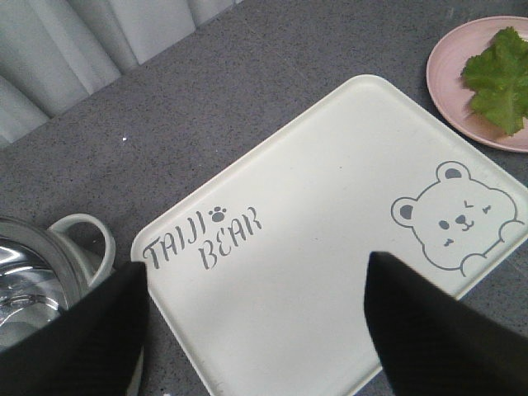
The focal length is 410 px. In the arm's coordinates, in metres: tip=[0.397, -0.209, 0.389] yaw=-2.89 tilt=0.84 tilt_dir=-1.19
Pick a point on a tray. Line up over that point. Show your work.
Tray: pixel (256, 261)
Spot straight below the gripper: (293, 349)
Offset right in the image ≈ -0.037 m
Offset up in the image ≈ 0.088 m
Image right, in the arm's axes = (cos(yaw), sin(yaw)) = (cos(-2.89), sin(-2.89)) = (-0.969, -0.249)
Image up, in the arm's axes = (-sin(yaw), cos(yaw)) = (0.249, -0.969)
Move = offset right · image right + offset up · image up = -0.037 · (-0.969, -0.249) + 0.088 · (0.249, -0.969) = (0.058, -0.076) m
Goal = tip + move = (0.397, -0.209) + (0.058, -0.076) = (0.455, -0.285) m
Distance to move = √(0.058² + (-0.076)²) = 0.096 m
Lined up before the move (within 0.02 m)? 0.096 ≥ 0.02, so no
